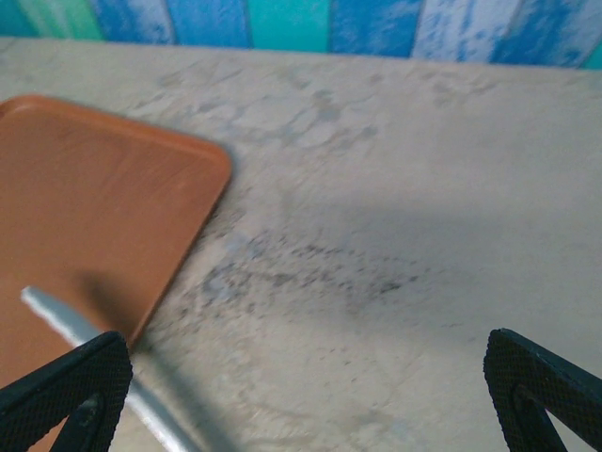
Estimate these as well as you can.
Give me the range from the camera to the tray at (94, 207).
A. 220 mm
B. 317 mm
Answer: B
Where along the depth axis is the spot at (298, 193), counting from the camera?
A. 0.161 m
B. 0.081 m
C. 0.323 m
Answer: C
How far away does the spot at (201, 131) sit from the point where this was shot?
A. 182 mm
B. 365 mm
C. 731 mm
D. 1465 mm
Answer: B
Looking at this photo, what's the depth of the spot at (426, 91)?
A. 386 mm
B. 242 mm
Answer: A
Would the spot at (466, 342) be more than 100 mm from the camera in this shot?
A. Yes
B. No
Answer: A
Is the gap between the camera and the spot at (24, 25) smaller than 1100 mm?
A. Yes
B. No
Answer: A
